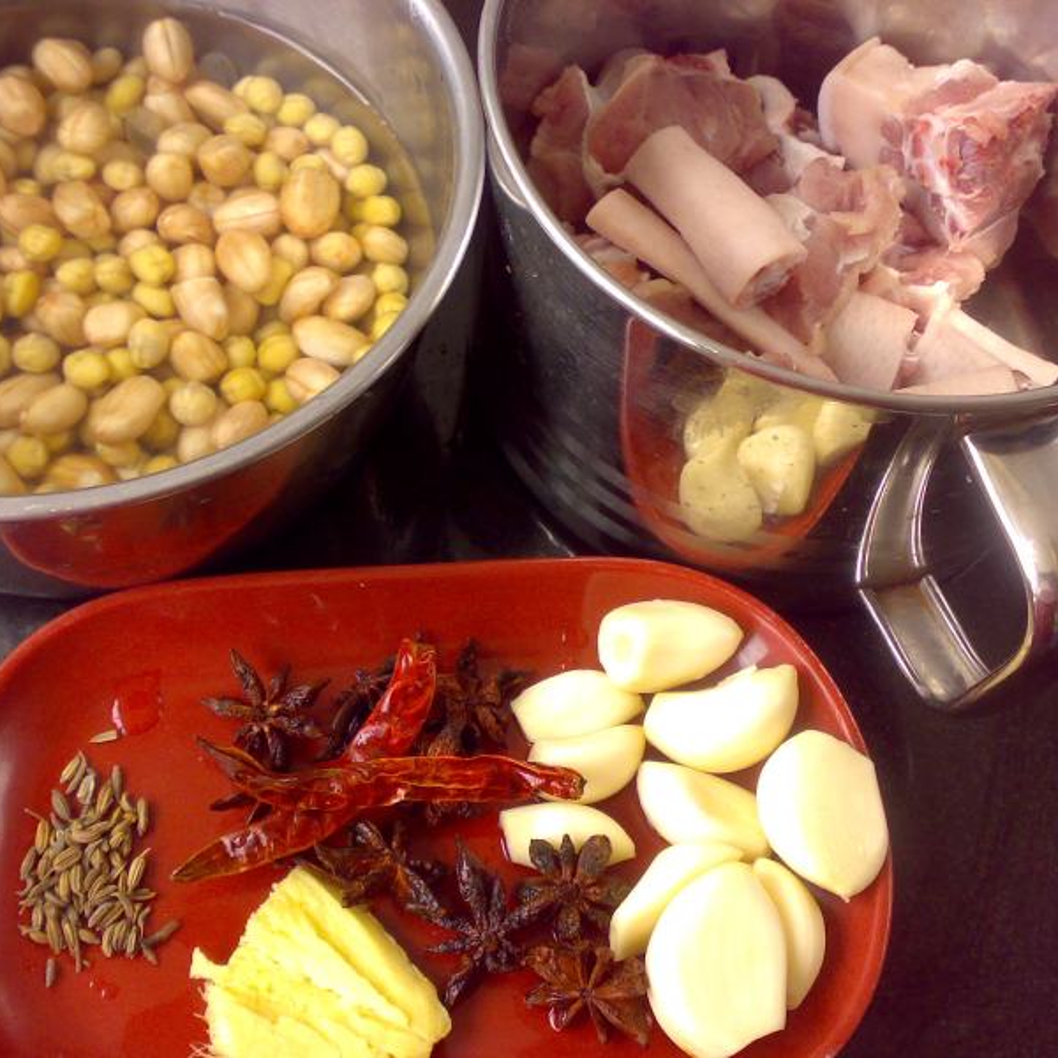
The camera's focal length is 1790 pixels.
### How wide does the hand have to open to take the peeled garlic clove at (824, 812) (centimeters)?
2.3

### What width must the gripper clear to close on the garlic clove at (663, 644) (centimeters)?
1.8

### Let me know the length of the peeled garlic clove at (824, 812). Give it in centimeters.
3.3

